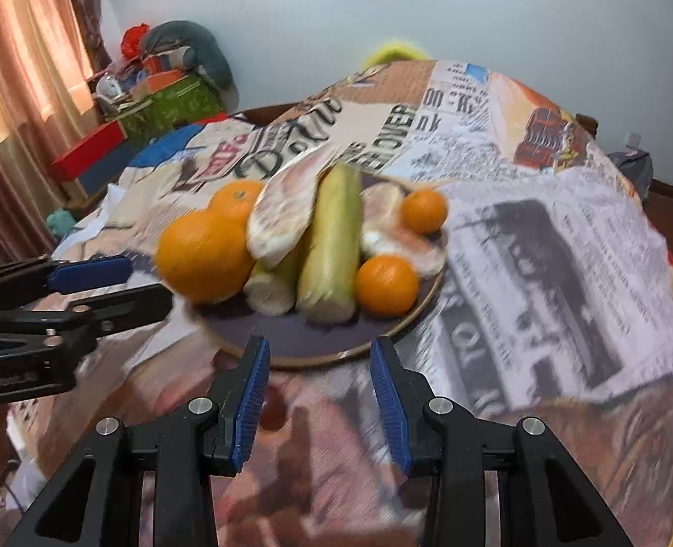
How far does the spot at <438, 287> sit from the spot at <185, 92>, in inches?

65.0 inches

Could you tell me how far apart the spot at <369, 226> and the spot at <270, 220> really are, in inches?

2.8 inches

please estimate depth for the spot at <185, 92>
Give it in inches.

50.9 inches

